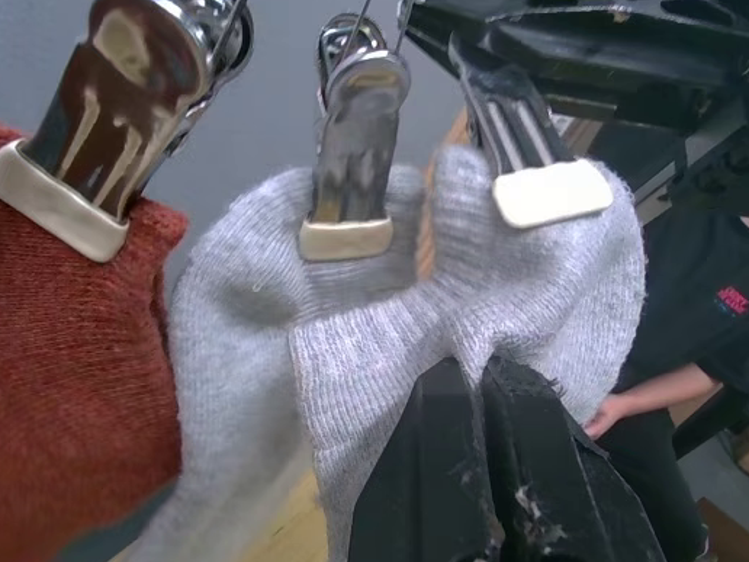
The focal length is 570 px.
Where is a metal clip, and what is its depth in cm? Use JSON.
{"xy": [365, 79], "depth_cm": 10.6}
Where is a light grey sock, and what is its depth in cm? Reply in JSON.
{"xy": [549, 296], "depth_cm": 9.5}
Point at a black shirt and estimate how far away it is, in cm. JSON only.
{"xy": [733, 289], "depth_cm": 94.6}
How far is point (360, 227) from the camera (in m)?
0.119
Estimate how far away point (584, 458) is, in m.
0.071
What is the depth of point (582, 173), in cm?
9.8
